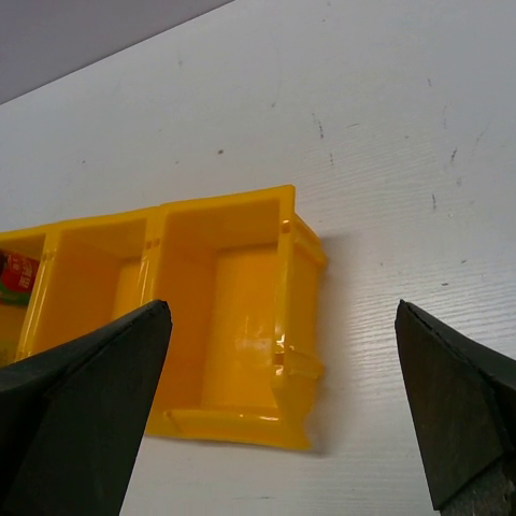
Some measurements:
Operator: Give me the side offset to the tray @ (230, 312), measured from the fingertips. In m, please. Digits only. Count right as positive.
Robot: -0.056
Operator: How much more forward travel do the fingers need to be level with the tray @ (230, 312)? In m, please. Digits only.
Robot: 0.122
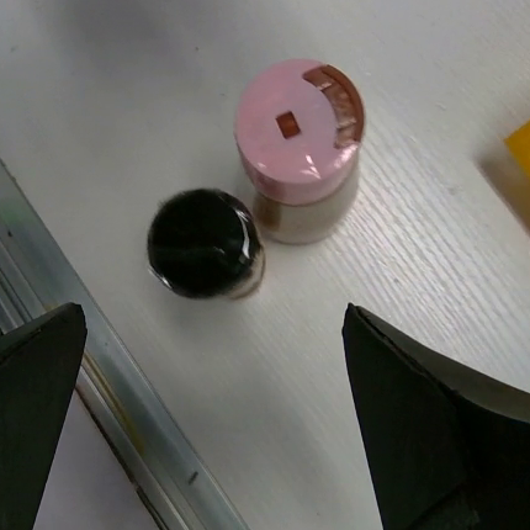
Operator: Give me the side offset to the pink-capped bottle @ (297, 133), measured from the fingertips. In m, please. Digits only. Positive means right.
Robot: +0.028
Operator: How much more forward travel do the fingers need to be level with the pink-capped bottle @ (297, 133)? In m, please. Digits only.
Robot: 0.061
